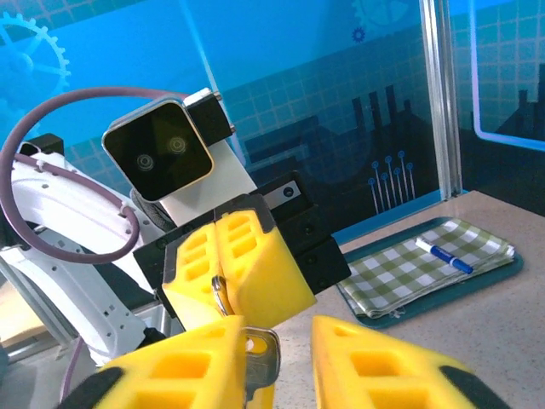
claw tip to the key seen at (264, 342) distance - 1.2cm
